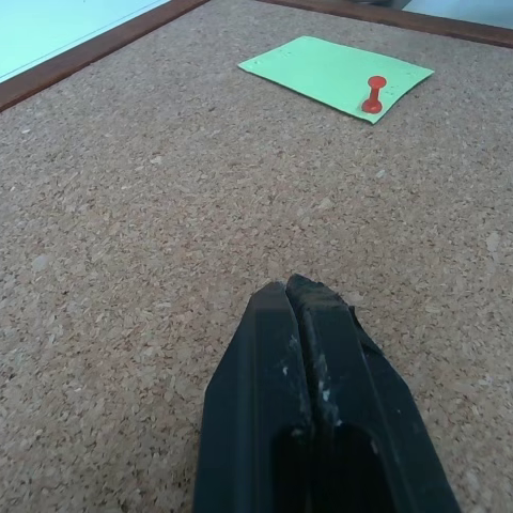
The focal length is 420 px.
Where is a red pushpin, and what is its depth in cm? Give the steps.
Pixel: (372, 106)
Edge pixels: (371, 112), (377, 76)
Apparent size = √((377 - 371)² + (112 - 76)²) = 36 px
Real size ≈ 1.4 cm
Distance from the camera = focal length · real size / apparent size = 420 · 1.4 / 36 = 16.3 cm
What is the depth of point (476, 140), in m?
0.152
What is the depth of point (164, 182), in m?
0.139
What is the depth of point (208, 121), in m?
0.163
